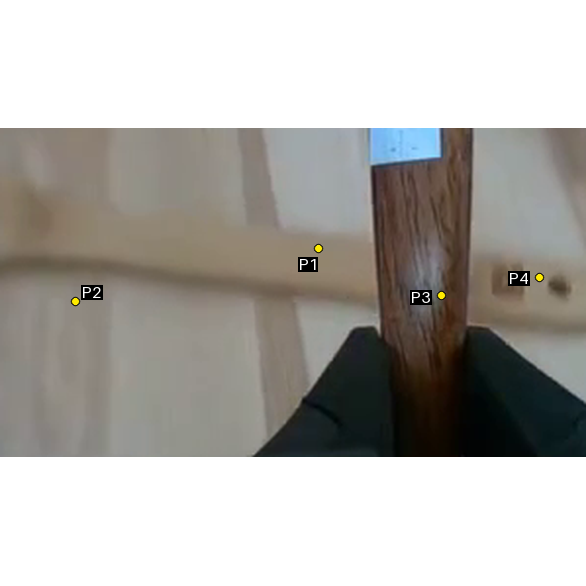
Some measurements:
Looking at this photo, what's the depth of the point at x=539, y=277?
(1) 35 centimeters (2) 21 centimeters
2
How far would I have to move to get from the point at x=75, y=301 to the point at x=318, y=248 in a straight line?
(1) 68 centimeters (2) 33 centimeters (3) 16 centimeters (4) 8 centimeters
4
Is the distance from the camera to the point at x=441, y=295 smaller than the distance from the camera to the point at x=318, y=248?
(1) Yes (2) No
1
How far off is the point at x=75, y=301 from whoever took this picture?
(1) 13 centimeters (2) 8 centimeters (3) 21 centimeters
3
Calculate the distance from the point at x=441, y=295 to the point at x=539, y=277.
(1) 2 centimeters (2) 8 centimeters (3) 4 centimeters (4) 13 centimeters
4
